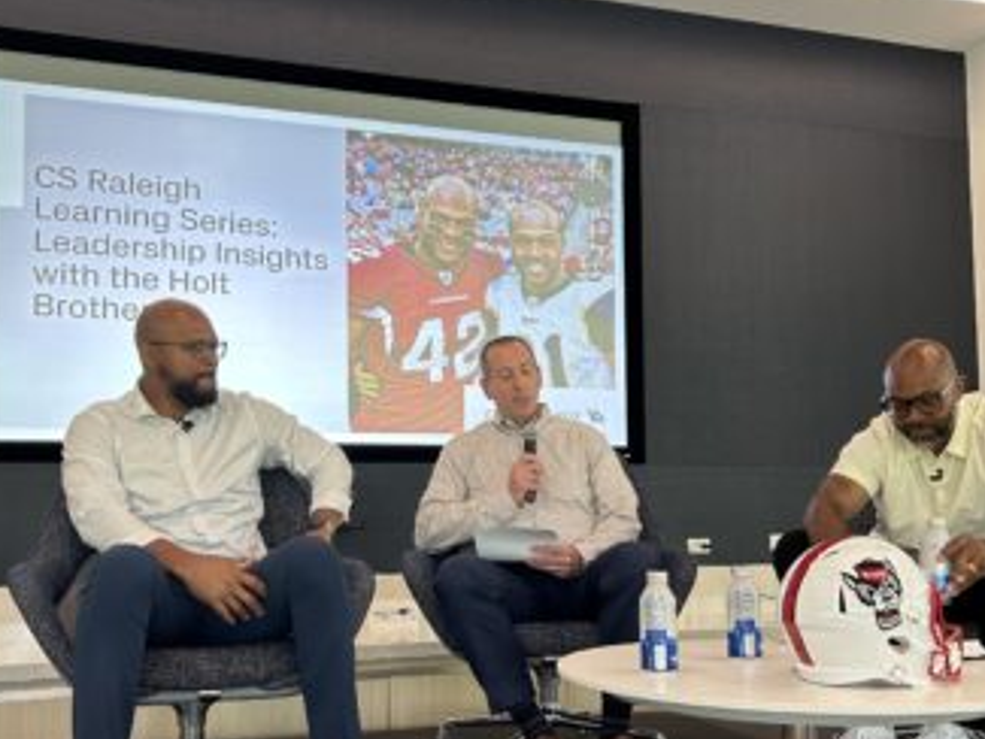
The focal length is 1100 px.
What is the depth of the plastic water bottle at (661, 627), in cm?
183.1
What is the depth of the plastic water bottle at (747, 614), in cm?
197.4
